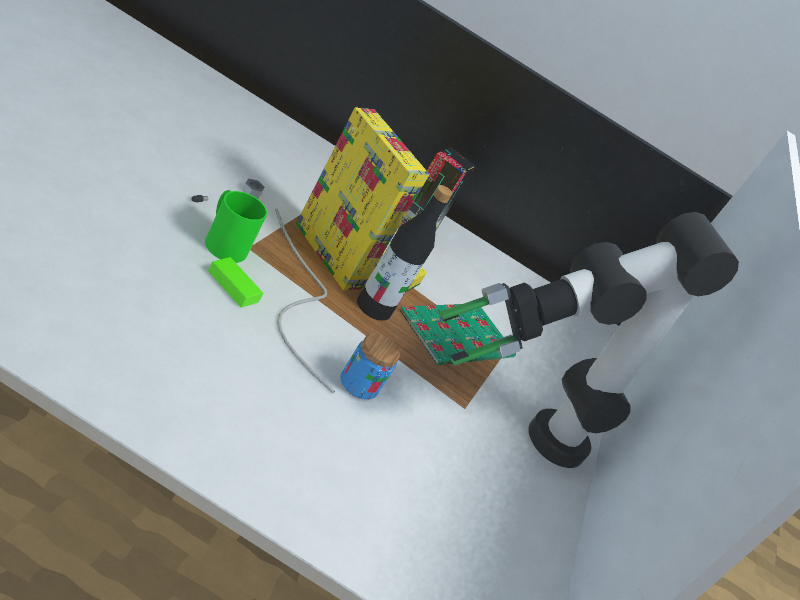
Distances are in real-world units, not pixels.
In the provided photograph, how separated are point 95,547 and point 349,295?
901 mm

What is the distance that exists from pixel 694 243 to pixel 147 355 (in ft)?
2.92

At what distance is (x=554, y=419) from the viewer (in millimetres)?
1804

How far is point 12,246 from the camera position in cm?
156.0

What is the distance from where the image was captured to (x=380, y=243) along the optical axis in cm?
184.4

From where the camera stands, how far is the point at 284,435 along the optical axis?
5.012ft

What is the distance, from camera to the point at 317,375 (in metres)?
1.66

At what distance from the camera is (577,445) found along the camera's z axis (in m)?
1.81

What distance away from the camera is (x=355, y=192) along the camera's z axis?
6.055 ft

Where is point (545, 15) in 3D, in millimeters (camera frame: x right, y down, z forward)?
(628, -1228, 4113)

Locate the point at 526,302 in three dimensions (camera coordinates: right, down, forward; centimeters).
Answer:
(20.5, 0.4, 154.3)

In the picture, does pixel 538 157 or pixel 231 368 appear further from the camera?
pixel 538 157

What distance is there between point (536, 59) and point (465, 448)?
9.500ft

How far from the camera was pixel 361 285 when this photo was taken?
1.92 metres

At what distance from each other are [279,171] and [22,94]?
0.55 meters

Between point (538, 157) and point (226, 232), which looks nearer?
point (226, 232)

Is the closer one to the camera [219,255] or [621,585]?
[621,585]

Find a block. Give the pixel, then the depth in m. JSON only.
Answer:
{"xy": [235, 282], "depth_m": 1.713}
